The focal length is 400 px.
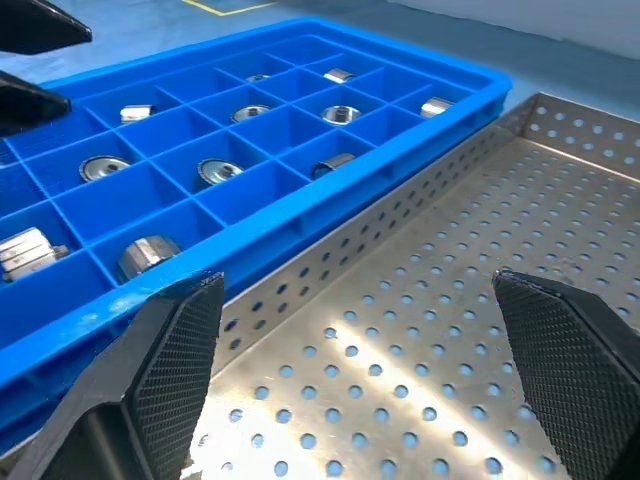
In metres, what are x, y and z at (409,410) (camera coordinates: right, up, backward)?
(0.044, -0.080, -0.183)

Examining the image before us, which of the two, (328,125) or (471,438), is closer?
(471,438)

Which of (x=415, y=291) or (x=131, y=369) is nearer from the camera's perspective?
(x=131, y=369)

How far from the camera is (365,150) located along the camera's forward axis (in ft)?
0.897

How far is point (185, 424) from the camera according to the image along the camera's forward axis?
7.4 cm

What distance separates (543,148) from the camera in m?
0.352

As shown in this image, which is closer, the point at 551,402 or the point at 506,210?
the point at 551,402

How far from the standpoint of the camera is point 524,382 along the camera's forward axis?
8.8cm

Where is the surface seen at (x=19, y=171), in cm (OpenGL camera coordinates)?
(-18.1, 4.2, -23.8)

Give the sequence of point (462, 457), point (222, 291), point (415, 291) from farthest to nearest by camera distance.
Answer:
1. point (415, 291)
2. point (462, 457)
3. point (222, 291)

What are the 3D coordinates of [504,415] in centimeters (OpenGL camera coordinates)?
(8.8, -8.2, -18.3)

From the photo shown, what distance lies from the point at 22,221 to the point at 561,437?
0.812ft

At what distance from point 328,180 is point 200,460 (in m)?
0.144

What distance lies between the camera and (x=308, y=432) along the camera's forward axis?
0.575 feet

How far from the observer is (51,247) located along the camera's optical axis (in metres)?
0.211

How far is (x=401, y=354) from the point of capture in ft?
0.671

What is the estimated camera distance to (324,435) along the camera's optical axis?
17.4 cm

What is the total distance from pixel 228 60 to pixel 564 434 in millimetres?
373

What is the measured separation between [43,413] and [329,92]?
286 millimetres

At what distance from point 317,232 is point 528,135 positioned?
0.258 m

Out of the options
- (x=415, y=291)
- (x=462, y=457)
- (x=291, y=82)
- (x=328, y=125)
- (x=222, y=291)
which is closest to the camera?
(x=222, y=291)

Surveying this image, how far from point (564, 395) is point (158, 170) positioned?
0.744 ft

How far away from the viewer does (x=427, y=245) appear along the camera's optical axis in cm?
26.5
